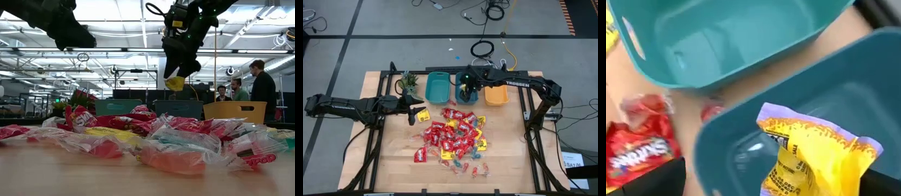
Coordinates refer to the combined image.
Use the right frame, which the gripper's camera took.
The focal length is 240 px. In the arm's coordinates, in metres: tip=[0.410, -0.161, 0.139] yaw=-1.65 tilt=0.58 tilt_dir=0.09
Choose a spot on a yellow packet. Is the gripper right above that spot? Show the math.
Yellow packet: pixel (817, 167)
Spot straight below the gripper: (763, 172)
Error right in the picture ≈ 0.022 m
Error up in the picture ≈ -0.001 m
Picture right, in the arm's axes = (cos(yaw), sin(yaw)) = (cos(-1.65), sin(-1.65)) = (-0.079, -0.997)
Picture up, in the arm's axes = (-sin(yaw), cos(yaw)) = (0.997, -0.079)
Move = error right · picture right + error up · picture up = 0.022 · (-0.079, -0.997) + (-0.001) · (0.997, -0.079) = (-0.003, -0.022) m
Goal = tip + move = (0.410, -0.161) + (-0.003, -0.022) = (0.407, -0.183) m
Distance to move = √((-0.003)² + (-0.022)²) = 0.022 m
Lined up (within 0.02 m)? 0.022 ≥ 0.02, so no
